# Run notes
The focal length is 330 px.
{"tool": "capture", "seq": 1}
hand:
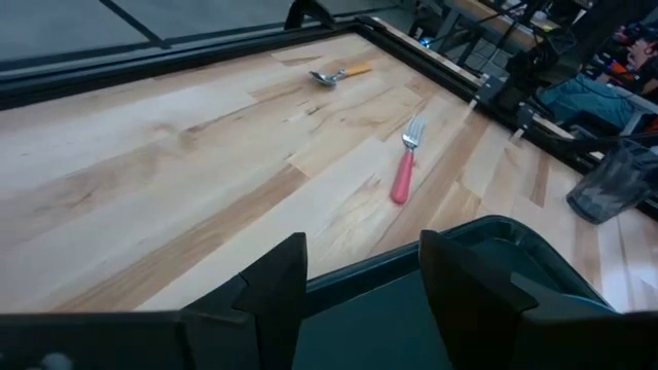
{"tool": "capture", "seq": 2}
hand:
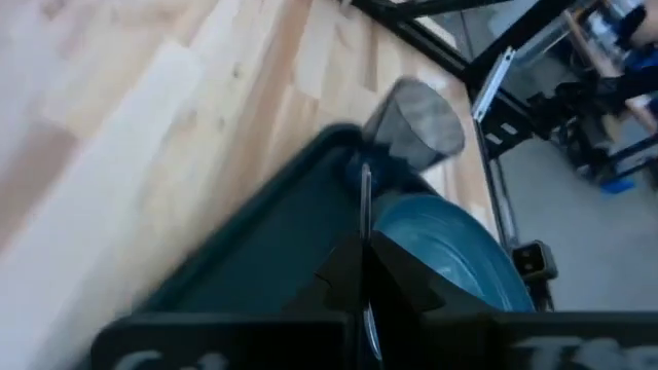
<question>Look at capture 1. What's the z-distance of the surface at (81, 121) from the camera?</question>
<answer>about 32.7 cm</answer>
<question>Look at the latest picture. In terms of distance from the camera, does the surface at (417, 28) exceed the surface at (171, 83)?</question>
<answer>yep</answer>
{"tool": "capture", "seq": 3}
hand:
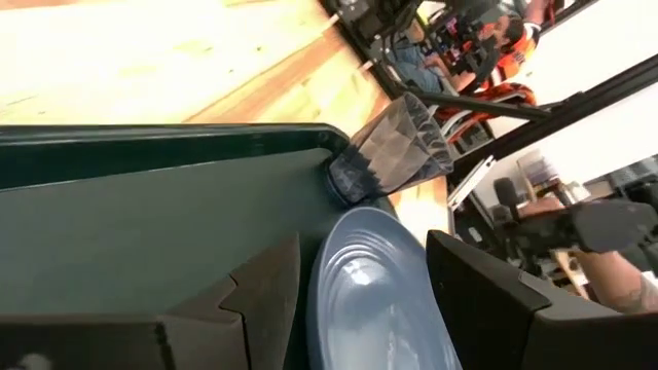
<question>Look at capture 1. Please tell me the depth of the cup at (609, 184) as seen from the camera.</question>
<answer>about 50.6 cm</answer>
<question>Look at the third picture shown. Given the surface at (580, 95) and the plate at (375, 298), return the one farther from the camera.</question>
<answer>the surface at (580, 95)</answer>
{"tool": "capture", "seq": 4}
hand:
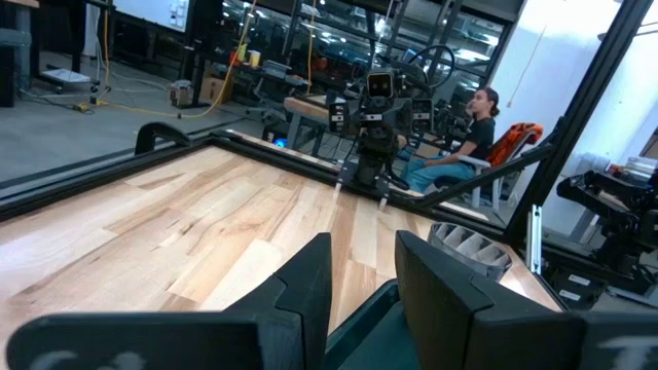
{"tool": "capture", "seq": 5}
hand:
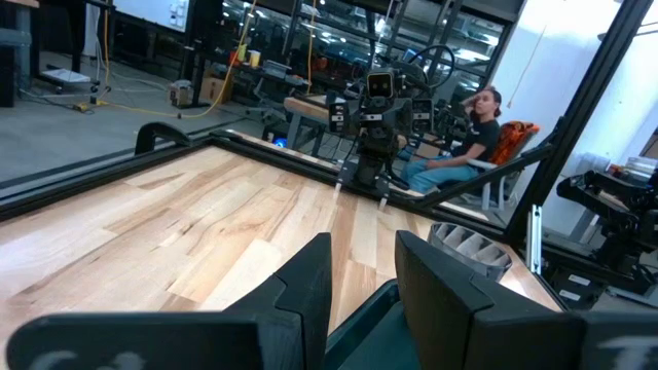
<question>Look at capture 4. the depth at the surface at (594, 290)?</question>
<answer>about 77.1 cm</answer>
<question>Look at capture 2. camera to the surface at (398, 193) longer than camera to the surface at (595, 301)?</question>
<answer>nope</answer>
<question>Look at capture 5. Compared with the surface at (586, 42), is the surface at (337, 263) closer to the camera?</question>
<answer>yep</answer>
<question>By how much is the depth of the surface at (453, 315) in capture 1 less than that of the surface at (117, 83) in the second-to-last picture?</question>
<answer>419.8 cm</answer>
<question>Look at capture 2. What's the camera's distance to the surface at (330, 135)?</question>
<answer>about 37.5 cm</answer>
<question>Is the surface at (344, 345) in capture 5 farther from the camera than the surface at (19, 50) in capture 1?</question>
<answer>nope</answer>
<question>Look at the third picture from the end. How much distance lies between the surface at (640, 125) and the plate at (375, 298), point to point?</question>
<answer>about 462.7 cm</answer>
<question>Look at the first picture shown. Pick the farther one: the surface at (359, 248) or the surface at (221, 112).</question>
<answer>the surface at (221, 112)</answer>
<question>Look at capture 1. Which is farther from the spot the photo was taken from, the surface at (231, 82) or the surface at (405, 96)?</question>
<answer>the surface at (405, 96)</answer>
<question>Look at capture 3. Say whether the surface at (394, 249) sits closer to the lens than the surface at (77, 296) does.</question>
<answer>nope</answer>
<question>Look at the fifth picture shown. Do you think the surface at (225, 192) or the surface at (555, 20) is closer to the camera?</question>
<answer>the surface at (225, 192)</answer>
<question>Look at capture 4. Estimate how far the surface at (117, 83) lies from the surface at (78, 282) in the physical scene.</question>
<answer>about 493.6 cm</answer>
